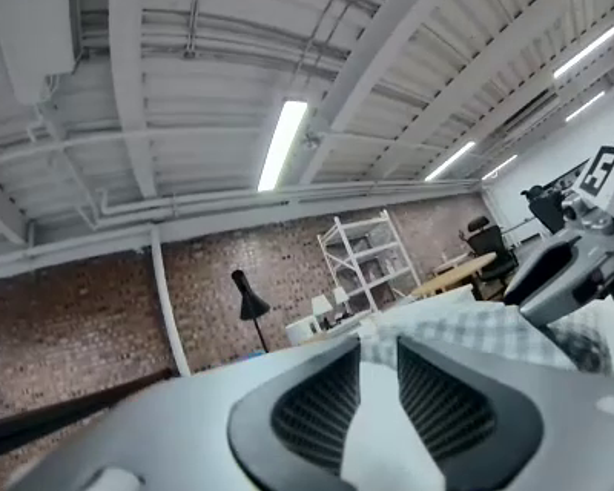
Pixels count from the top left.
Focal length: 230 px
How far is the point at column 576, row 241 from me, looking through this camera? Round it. 13cm
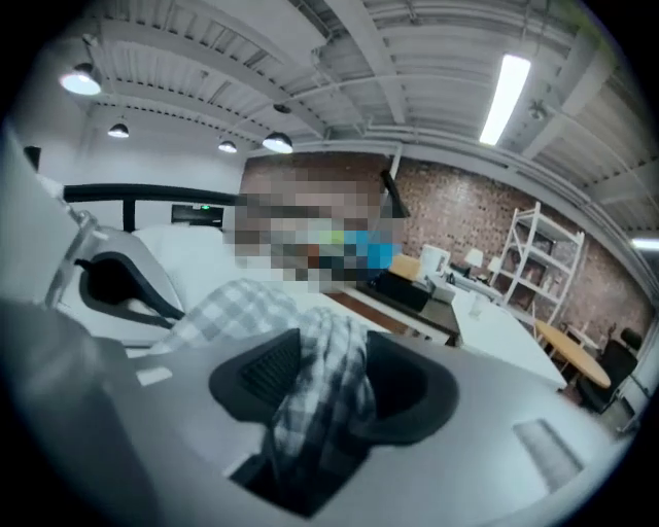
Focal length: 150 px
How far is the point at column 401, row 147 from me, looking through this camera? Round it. 223cm
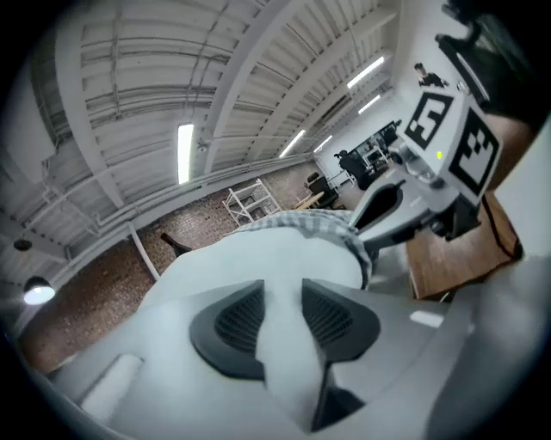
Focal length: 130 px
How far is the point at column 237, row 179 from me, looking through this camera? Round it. 373cm
